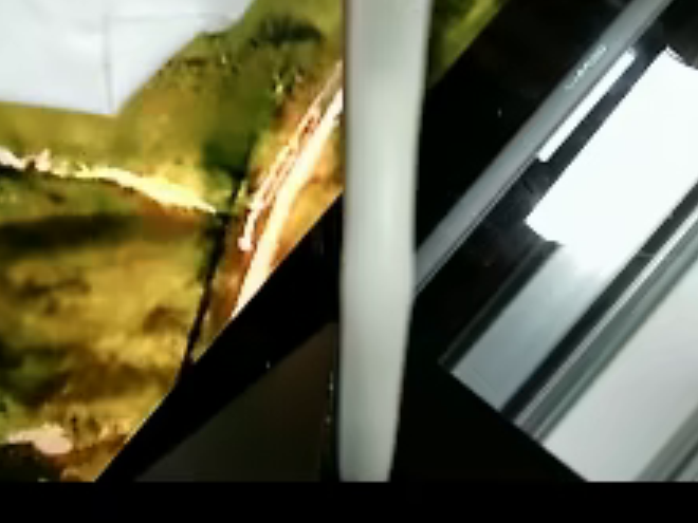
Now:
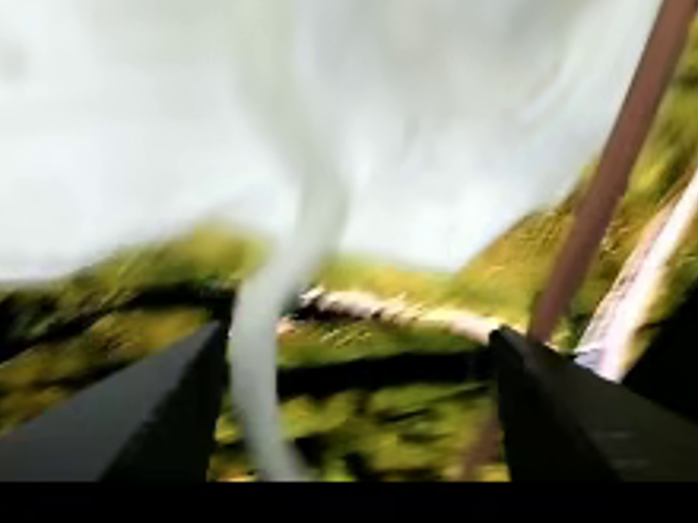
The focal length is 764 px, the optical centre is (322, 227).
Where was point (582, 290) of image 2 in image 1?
[248, 145]
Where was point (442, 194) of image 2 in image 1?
[95, 34]
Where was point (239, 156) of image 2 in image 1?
out of view
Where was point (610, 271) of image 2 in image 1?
[278, 124]
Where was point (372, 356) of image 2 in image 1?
[14, 223]
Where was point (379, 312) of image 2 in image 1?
[20, 171]
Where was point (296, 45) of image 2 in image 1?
out of view
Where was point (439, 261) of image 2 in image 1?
[92, 112]
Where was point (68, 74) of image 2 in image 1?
out of view
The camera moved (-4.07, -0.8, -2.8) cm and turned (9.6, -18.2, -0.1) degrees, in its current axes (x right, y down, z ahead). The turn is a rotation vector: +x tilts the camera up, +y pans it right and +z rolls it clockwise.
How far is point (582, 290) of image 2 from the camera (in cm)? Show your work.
Match in image 1: (248, 145)
Lens distortion: small
Without the rotation = (248, 145) rotated by (-9.6, 18.2, 0.1) degrees = (494, 274)
Disparity in x = 494 - 582 = -88 px
Pixels from centre = 494 - 322 = 172 px
Depth = (focal length * move right - pixels from centre * move ahead) / disparity = (764 * (-4.07) - 172 * (-2.8)) / (-88) = (-3109.48 - (-481.6)) / (-88) = -2627.88 / (-88) = 29.9 cm
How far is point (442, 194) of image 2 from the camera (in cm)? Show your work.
Match in image 1: (95, 34)
Lens distortion: small
Without the rotation = (95, 34) rotated by (-9.6, 18.2, 0.1) degrees = (347, 172)
Disparity in x = 347 - 442 = -95 px
Pixels from centre = 347 - 322 = 25 px
Depth = (focal length * move right - pixels from centre * move ahead) / disparity = (764 * (-4.07) - 25 * (-2.8)) / (-95) = (-3109.48 - (-70)) / (-95) = -3039.48 / (-95) = 32.0 cm
